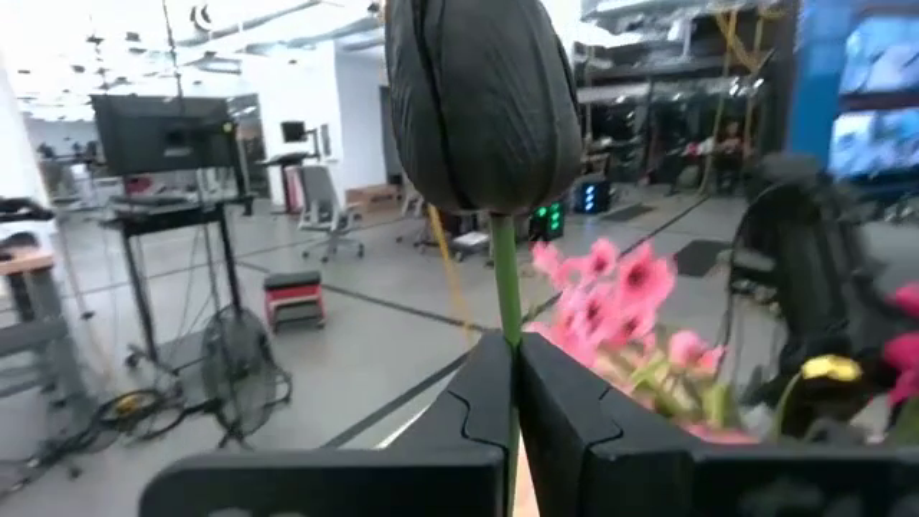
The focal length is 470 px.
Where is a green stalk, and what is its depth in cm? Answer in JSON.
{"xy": [511, 303], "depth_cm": 10.2}
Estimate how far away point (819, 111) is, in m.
0.831
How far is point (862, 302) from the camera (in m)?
0.472
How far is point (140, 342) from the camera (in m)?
2.727
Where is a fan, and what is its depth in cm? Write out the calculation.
Location: (240, 371)
Endpoints: (224, 308), (259, 426)
Apparent size = √((259 - 224)² + (426 - 308)²) = 123 px
True size ≈ 55.3 cm
Depth = focal length · true size / apparent size = 470 · 55.3 / 123 = 211.3 cm
